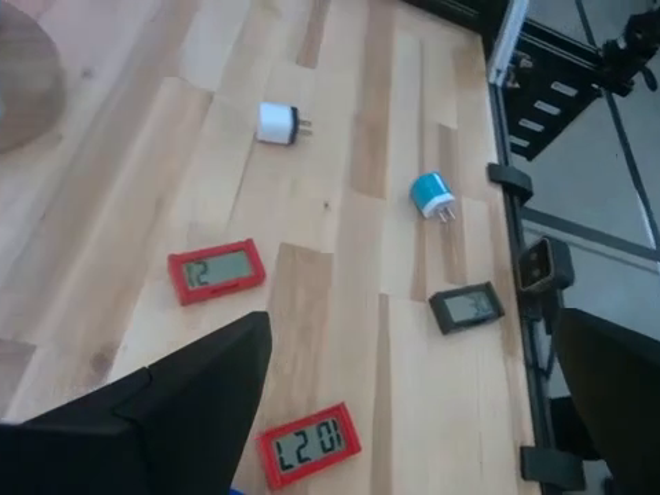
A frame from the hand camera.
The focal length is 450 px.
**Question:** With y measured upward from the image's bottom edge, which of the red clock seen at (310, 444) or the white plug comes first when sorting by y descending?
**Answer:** the white plug

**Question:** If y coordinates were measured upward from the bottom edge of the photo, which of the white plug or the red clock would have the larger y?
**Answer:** the white plug

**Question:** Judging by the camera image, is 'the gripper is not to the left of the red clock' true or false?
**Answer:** true

